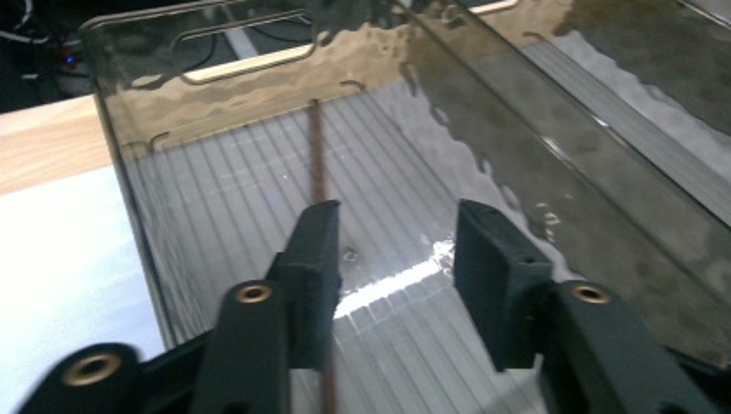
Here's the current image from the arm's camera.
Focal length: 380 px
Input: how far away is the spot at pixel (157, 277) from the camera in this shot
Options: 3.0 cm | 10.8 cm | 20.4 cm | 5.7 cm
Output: 10.8 cm
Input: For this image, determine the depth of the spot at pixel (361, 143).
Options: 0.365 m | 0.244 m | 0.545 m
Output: 0.244 m
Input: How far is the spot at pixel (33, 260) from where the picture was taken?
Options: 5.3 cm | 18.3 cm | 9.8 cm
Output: 18.3 cm
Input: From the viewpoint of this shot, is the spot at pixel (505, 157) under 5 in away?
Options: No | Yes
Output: No
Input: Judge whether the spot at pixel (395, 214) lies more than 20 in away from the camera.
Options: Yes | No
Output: No
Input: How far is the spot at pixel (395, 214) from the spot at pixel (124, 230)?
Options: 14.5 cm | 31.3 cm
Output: 14.5 cm
